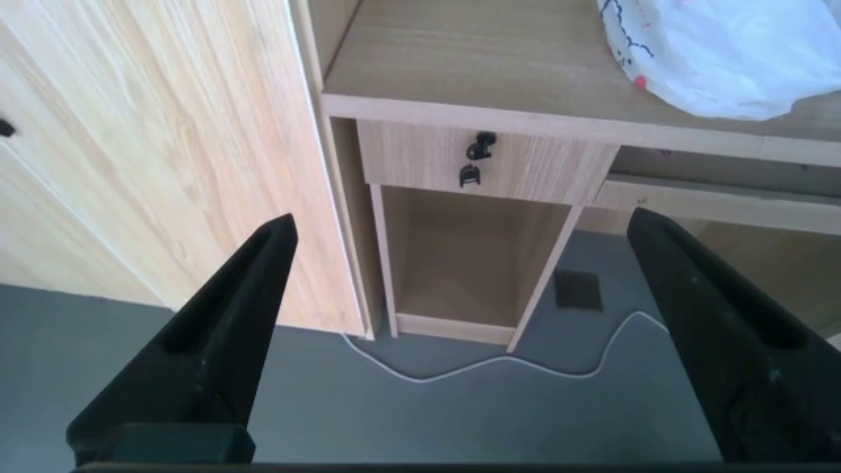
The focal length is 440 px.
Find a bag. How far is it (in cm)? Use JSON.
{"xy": [731, 58], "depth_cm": 35.5}
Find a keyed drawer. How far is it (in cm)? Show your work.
Location: (539, 168)
Endpoints: (361, 151), (605, 175)
Span in the image = sqrt((605 - 361)^2 + (175 - 151)^2) = 245 px
Real span: about 27.4 cm
Distance = focal length * real span / span in the image = 440 * 27.4 / 245 = 49.2 cm
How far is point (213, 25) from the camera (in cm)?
37.4
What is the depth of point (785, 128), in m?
0.412
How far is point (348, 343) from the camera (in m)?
0.988
